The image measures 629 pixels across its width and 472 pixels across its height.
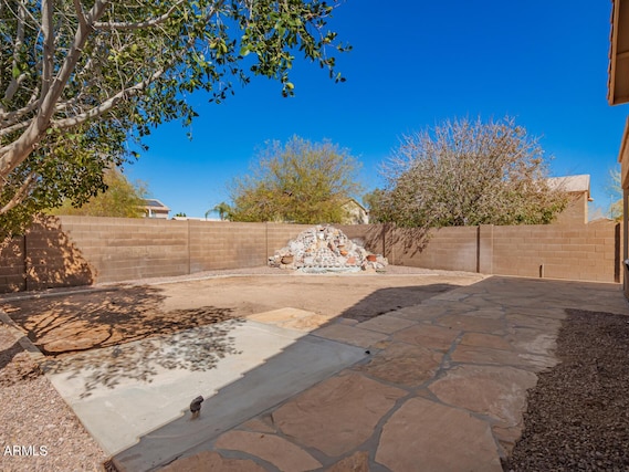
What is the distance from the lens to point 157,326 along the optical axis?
16.9 ft

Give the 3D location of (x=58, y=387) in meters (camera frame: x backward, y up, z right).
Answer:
(-3.05, -1.38, -2.34)

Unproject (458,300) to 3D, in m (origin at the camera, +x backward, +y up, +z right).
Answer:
(-7.00, -1.39, 3.13)

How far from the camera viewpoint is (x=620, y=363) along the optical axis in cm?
337

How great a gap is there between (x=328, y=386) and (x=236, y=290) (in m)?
6.12

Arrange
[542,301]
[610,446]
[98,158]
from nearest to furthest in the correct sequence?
[610,446], [98,158], [542,301]

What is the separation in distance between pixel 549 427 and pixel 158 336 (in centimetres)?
447

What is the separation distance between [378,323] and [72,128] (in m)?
4.89

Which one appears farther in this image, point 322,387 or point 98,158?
point 98,158

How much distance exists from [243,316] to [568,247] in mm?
10329

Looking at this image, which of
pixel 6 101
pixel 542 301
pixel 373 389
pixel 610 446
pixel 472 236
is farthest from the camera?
pixel 472 236

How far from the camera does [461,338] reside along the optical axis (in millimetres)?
4308

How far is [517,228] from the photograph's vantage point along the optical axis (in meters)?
11.1

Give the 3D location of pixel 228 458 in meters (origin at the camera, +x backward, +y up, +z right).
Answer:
(-2.03, -1.37, -0.53)

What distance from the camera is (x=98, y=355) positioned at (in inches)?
152

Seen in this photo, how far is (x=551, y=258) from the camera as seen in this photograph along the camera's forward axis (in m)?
10.5

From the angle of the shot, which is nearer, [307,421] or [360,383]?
[307,421]

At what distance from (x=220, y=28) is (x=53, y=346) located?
440 centimetres

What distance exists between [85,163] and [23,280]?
667cm

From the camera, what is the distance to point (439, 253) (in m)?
13.1

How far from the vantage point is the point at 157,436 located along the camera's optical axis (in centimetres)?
230

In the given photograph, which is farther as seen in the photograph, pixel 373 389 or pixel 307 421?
pixel 373 389

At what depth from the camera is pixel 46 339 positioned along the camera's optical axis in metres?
4.57
